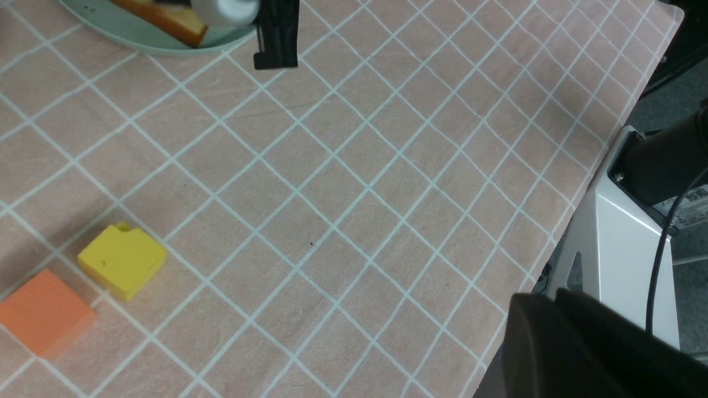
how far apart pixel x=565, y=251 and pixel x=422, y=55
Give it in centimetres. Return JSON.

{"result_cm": 26.1}

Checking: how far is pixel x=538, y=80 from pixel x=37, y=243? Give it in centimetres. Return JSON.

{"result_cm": 51.3}

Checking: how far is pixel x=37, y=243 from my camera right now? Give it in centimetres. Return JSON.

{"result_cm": 32.4}

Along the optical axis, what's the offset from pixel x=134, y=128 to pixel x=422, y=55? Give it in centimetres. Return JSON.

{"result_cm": 14.6}

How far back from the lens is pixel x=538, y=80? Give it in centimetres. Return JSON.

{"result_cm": 57.6}

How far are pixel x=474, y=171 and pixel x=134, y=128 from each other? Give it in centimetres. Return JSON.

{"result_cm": 30.5}

